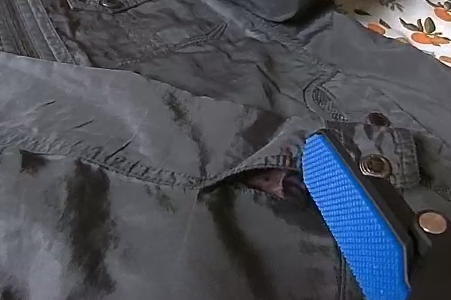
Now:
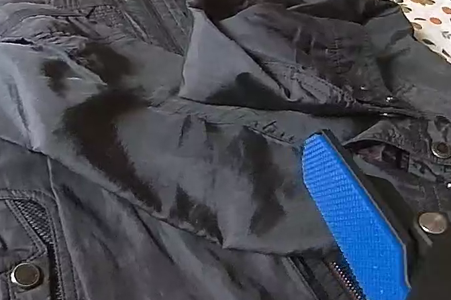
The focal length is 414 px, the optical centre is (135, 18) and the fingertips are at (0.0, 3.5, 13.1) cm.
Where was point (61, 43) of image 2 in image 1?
out of view
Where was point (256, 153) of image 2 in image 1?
[85, 201]
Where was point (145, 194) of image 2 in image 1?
out of view
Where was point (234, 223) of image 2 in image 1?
out of view
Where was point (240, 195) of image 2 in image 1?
[53, 266]
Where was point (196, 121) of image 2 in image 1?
[13, 155]
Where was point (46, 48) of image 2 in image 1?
out of view
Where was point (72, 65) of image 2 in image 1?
out of view
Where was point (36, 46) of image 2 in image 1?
out of view
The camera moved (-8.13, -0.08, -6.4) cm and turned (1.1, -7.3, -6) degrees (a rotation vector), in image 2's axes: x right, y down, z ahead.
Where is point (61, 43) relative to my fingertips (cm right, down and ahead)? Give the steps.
Same point in image 1: out of view, so can't triangulate
Depth: about 31.3 cm
Right of the camera = (x - centre x) * depth / focal length = (61 - 135) * 31.3 / 414 = -5.6 cm
Down from the camera = (y - centre y) * depth / focal length = (43 - 18) * 31.3 / 414 = 1.9 cm
Offset = (right, down, depth) - fingertips = (-5.6, 1.9, 31.3) - (0.0, 3.5, 13.1) = (-5.6, -1.6, 18.2) cm
Between the fingers? no
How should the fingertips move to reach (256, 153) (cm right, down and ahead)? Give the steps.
Same point in image 1: (85, 201)
Lens distortion: too large to triangulate
Depth: about 23.2 cm
Right of the camera: about 7.3 cm
Down from the camera: about 8.2 cm
Offset = (right, down, depth) - fingertips = (7.3, 8.2, 23.2) - (0.0, 3.5, 13.1) = (7.3, 4.7, 10.1) cm
Between the fingers? no
